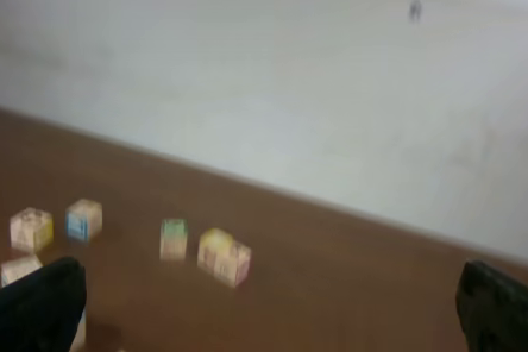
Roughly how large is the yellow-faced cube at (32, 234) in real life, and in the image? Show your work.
True size ≈ 4.9 cm
Edge pixels: (32, 208), (32, 251)
Apparent size = 251 - 208 = 43 px
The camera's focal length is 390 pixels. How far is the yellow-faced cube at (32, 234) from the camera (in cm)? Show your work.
Depth = focal length · true size / apparent size = 390 · 4.9 / 43 = 44.4 cm
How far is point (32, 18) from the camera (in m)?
0.747
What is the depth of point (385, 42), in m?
0.571
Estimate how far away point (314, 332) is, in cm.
39.3
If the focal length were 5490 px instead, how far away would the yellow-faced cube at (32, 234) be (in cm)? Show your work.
Depth = focal length · true size / apparent size = 5490 · 4.9 / 43 = 625.6 cm
